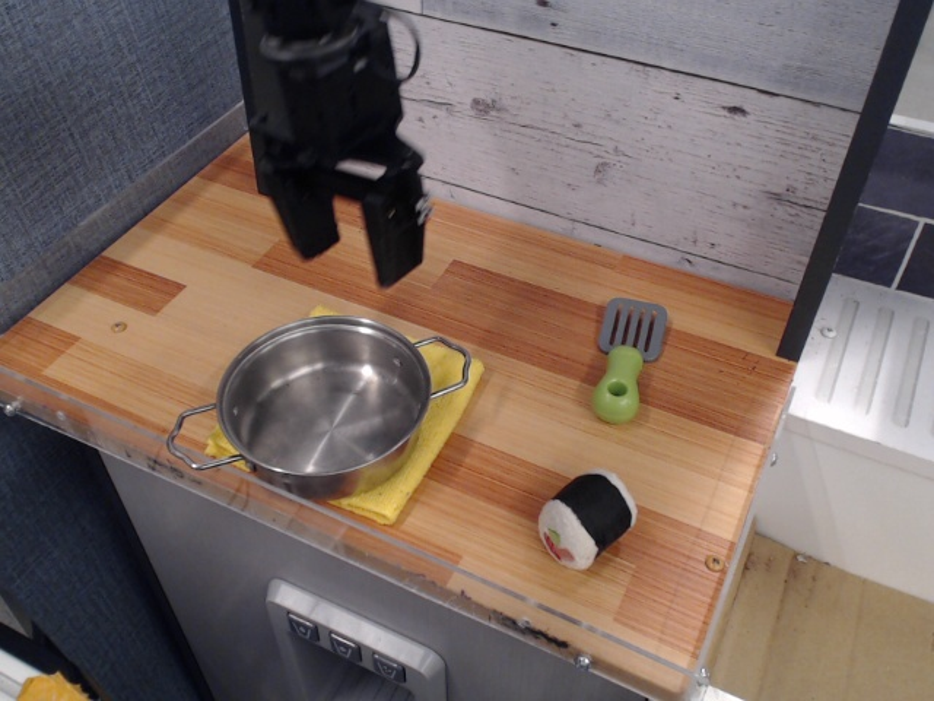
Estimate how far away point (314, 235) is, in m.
0.449
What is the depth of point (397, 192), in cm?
38.3
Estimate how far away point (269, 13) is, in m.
0.354
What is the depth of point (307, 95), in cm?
37.5
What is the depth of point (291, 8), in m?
0.352
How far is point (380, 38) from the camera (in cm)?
38.3
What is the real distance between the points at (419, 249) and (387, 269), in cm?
2.2
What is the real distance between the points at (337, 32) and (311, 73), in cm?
2.0
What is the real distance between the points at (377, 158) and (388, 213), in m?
0.024
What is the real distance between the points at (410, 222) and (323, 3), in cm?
9.8
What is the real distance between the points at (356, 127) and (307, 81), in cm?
3.1
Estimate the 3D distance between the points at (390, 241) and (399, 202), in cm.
1.8
